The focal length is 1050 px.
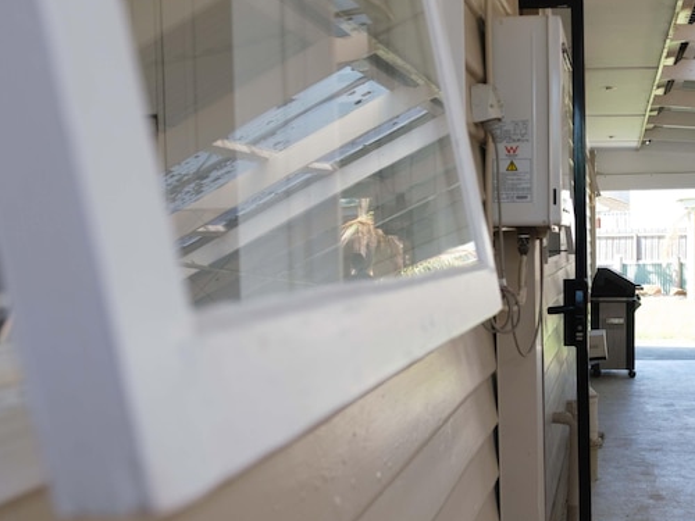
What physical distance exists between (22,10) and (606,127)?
11260mm

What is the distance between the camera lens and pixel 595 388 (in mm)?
10864

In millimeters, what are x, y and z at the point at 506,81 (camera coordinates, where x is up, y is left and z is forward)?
(486, -432, 2851)

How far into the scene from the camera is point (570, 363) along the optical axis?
23.0ft

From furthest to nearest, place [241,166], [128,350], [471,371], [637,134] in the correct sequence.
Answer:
1. [637,134]
2. [471,371]
3. [241,166]
4. [128,350]

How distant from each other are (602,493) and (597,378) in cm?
520

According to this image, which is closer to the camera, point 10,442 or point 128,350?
point 128,350

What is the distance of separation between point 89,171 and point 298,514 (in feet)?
2.56

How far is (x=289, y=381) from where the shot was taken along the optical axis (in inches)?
21.6

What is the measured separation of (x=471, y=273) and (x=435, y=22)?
0.43m

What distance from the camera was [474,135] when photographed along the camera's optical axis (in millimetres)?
2699

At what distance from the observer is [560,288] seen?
20.2 ft

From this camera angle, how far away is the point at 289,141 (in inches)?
50.1

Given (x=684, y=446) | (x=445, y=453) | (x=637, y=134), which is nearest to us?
(x=445, y=453)

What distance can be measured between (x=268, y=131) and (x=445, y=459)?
3.34 feet

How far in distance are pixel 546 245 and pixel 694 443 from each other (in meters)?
4.81

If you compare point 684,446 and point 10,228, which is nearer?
point 10,228

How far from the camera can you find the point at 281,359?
0.55m

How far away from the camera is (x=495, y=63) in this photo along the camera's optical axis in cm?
284

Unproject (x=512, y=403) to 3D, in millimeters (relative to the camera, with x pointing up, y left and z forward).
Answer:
(-414, -476, 3000)

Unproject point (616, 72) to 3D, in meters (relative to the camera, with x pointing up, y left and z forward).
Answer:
(1.44, -2.06, 7.99)

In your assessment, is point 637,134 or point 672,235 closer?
point 637,134

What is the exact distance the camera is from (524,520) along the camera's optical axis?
2995 mm
